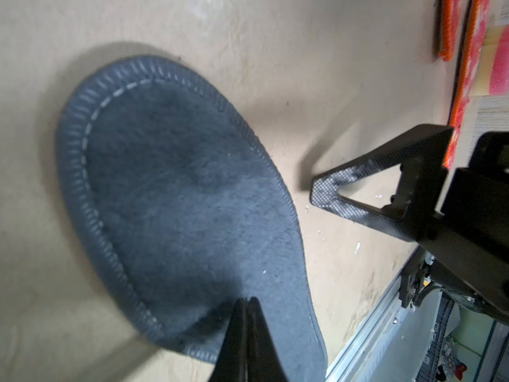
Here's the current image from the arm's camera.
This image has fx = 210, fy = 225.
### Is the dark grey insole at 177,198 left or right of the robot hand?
Left.

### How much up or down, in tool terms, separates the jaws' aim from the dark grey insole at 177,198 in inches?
2.0 inches up.

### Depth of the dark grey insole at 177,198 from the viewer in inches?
3.0 inches.

